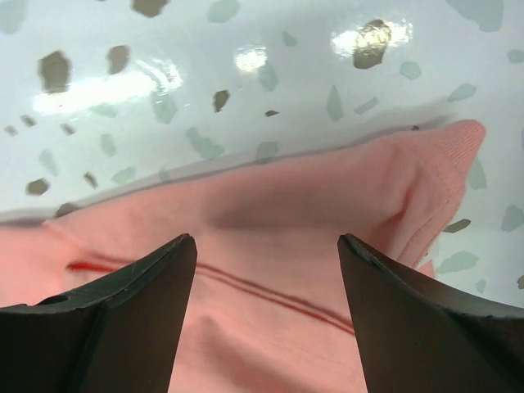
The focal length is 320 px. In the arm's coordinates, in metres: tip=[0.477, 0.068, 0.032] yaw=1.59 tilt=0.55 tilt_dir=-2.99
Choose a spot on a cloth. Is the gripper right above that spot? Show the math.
Cloth: pixel (268, 327)
Where the gripper would land: (268, 228)
Error right in the image ~ 0.000 m
Error up in the image ~ -0.061 m
Image right, in the arm's axes = (cos(yaw), sin(yaw)) = (cos(1.59), sin(1.59)) = (-0.019, 1.000)
Image up, in the arm's axes = (-sin(yaw), cos(yaw)) = (-1.000, -0.019)
Move = error right * image right + error up * image up = 0.000 * (-0.019, 1.000) + (-0.061) * (-1.000, -0.019) = (0.061, 0.001) m
Goal = tip + move = (0.477, 0.068) + (0.061, 0.001) = (0.538, 0.069) m
Length of the move = sqrt(0.061**2 + 0.001**2) = 0.061 m
Lined up (within 0.02 m)? 0.061 >= 0.02, so no
